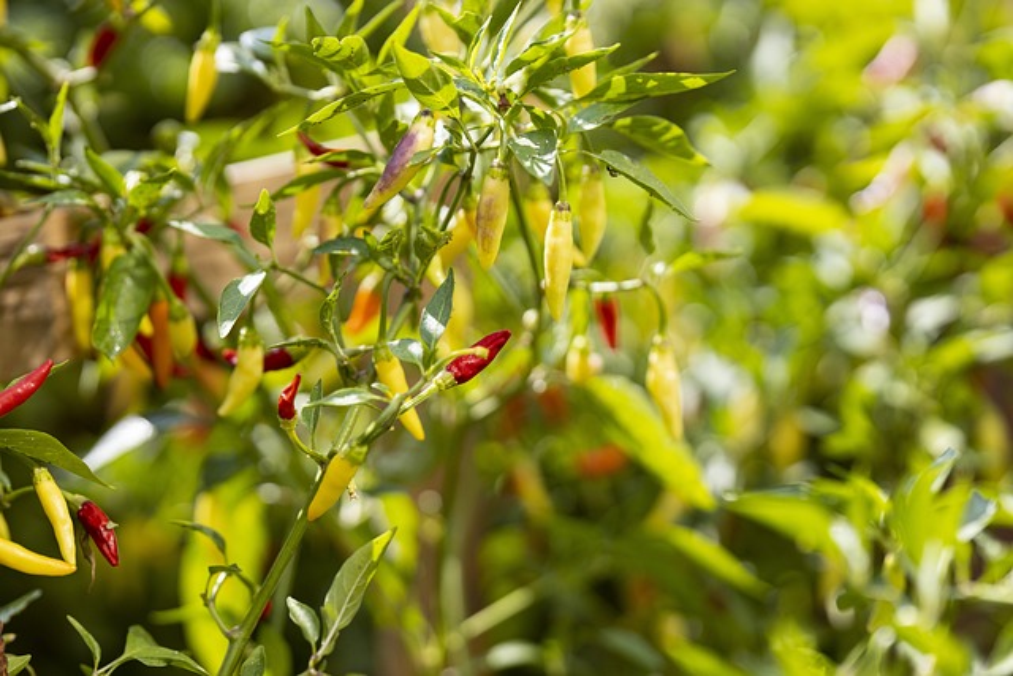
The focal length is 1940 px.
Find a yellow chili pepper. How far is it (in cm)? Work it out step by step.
Position in the image: (557, 258)
Opposite edges: (554, 319), (561, 201)
Size in pixels = √((561 - 554)² + (319 - 201)²) = 118 px
True size ≈ 3.9 cm
Distance = focal length × true size / size in pixels = 1940 × 3.9 / 118 = 64.1 cm
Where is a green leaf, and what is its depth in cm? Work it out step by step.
Position in the image: (648, 86)
Opposite edges: (580, 98), (732, 72)
Size in pixels = √((732 - 580)² + (98 - 72)²) = 154 px
True size ≈ 5.0 cm
Distance = focal length × true size / size in pixels = 1940 × 5.0 / 154 = 63.0 cm
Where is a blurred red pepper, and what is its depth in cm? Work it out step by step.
Position in the image: (100, 531)
Opposite edges: (84, 502), (117, 564)
Size in pixels = √((117 - 84)² + (564 - 502)²) = 70 px
True size ≈ 2.3 cm
Distance = focal length × true size / size in pixels = 1940 × 2.3 / 70 = 63.7 cm
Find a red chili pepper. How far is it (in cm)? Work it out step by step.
Position in the image: (269, 358)
Opposite edges: (222, 356), (303, 356)
Size in pixels = 303 - 222 = 81 px
True size ≈ 2.9 cm
Distance = focal length × true size / size in pixels = 1940 × 2.9 / 81 = 69.5 cm
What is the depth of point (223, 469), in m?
0.810
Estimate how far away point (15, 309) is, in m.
0.787
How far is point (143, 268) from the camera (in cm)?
70.5
